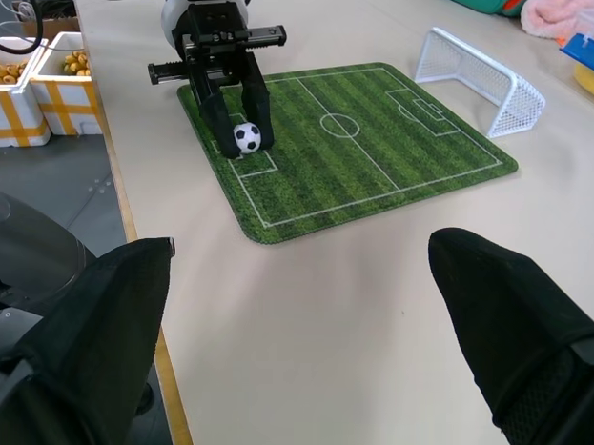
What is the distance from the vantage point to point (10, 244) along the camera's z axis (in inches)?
13.74

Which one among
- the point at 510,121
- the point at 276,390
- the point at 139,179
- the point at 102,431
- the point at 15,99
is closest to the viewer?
the point at 102,431

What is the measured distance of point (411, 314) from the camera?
200 mm

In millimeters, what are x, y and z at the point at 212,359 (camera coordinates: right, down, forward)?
(-39, 64, 173)

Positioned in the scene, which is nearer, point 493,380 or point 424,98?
point 493,380

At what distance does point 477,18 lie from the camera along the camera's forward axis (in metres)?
0.577

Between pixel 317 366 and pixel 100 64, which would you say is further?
pixel 100 64

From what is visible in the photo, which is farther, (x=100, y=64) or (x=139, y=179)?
(x=100, y=64)

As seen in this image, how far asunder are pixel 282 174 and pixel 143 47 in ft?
0.789

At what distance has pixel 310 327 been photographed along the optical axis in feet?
0.624

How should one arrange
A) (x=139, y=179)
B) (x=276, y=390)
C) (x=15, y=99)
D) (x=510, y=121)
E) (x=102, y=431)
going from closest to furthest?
(x=102, y=431) < (x=276, y=390) < (x=139, y=179) < (x=510, y=121) < (x=15, y=99)

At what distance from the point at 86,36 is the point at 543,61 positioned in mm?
549

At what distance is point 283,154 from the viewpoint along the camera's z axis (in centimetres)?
28.3

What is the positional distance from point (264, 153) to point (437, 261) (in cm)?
20.3

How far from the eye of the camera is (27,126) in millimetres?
1217

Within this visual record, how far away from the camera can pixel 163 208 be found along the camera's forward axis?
0.771 feet

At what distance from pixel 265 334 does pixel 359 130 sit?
200 millimetres

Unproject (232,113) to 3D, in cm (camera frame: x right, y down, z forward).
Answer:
(-5.4, -9.1, 31.3)

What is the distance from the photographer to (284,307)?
196mm

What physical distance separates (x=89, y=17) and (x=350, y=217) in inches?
15.61

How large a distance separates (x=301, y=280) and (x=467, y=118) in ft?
0.820

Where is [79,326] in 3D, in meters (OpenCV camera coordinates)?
(-0.035, 0.017, 0.060)

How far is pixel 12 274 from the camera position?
1.186 ft
